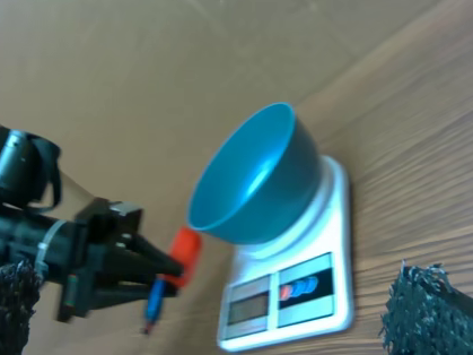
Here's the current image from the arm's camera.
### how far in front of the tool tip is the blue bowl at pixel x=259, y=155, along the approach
34.4 cm

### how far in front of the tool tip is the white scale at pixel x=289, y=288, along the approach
18.1 cm

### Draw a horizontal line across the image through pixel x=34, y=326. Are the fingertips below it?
no

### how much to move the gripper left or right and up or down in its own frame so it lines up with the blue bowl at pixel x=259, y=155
right by 5.0 cm; down by 12.6 cm

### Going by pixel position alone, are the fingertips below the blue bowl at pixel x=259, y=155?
yes

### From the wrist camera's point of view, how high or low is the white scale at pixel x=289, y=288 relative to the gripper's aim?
down by 18.4 cm

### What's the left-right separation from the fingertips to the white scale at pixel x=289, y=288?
right by 6.5 cm

